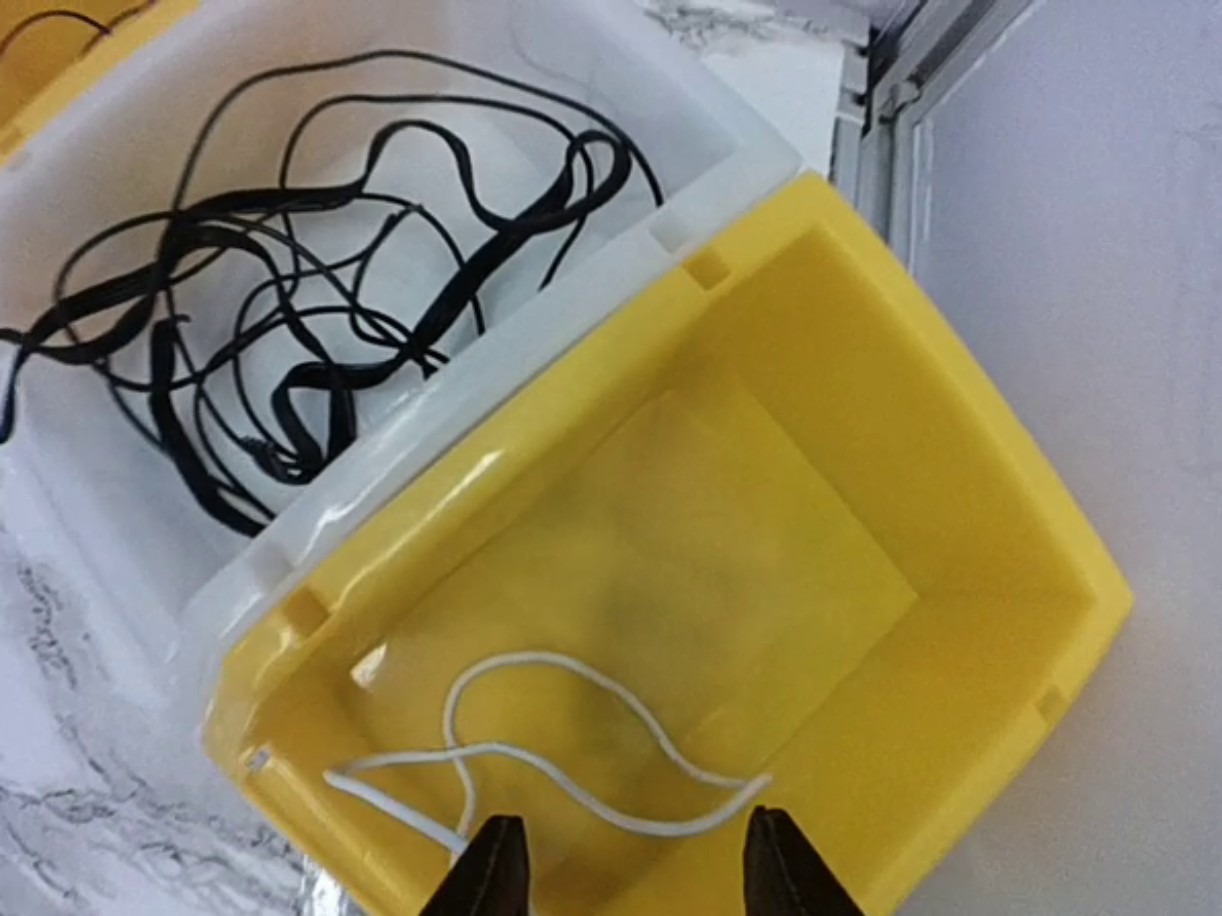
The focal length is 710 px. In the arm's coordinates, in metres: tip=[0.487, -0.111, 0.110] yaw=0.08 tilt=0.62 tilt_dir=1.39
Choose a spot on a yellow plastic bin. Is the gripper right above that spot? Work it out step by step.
Yellow plastic bin: at (765, 502)
Going straight down, the gripper lands at: (575, 730)
Gap right in the picture ≈ 0.053 m
Gap up in the picture ≈ 0.062 m
Picture right, in the arm's axes = (cos(yaw), sin(yaw)) = (cos(0.08), sin(0.08)) = (0.997, 0.080)
Picture up, in the arm's axes = (-sin(yaw), cos(yaw)) = (-0.080, 0.997)
Move = gap right × picture right + gap up × picture up = 0.053 × (0.997, 0.080) + 0.062 × (-0.080, 0.997) = (0.048, 0.066) m
Goal = tip + move = (0.487, -0.111) + (0.048, 0.066) = (0.535, -0.045) m
Length of the move = √(0.048² + 0.066²) = 0.082 m
Lined up (within 0.02 m)? 0.082 ≥ 0.02, so no
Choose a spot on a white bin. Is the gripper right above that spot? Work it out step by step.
White bin: at (171, 576)
Going straight down, the gripper lands at: (575, 730)
Gap right in the picture ≈ -0.097 m
Gap up in the picture ≈ 0.039 m
Picture right, in the arm's axes = (cos(yaw), sin(yaw)) = (cos(0.08), sin(0.08)) = (0.997, 0.080)
Picture up, in the arm's axes = (-sin(yaw), cos(yaw)) = (-0.080, 0.997)
Move = gap right × picture right + gap up × picture up = -0.097 × (0.997, 0.080) + 0.039 × (-0.080, 0.997) = (-0.100, 0.031) m
Goal = tip + move = (0.487, -0.111) + (-0.100, 0.031) = (0.387, -0.080) m
Length of the move = √((-0.100)² + 0.031²) = 0.105 m
Lined up (within 0.02 m)? 0.105 ≥ 0.02, so no
